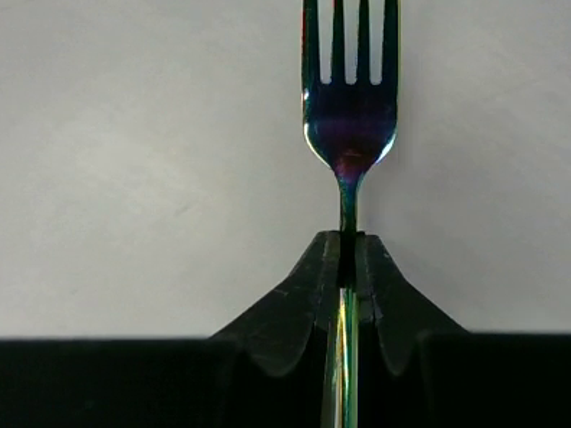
The estimated depth of the surface at (531,254) from the camera is 168 millimeters.
The estimated depth of the surface at (426,218) from the camera is 168 millimeters.
The estimated depth of the surface at (459,88) from the camera is 153 millimeters.
The estimated depth of the surface at (74,152) from the camera is 176 millimeters.
The estimated depth of the surface at (257,72) from the camera is 160 millimeters.
The estimated depth of the surface at (310,283) from the camera is 106 millimeters.
In the real scene, the surface at (426,218) and the surface at (74,152) are separated by 107 millimeters, point to point.
The distance from the camera to the surface at (541,319) comes out to 175 millimeters.
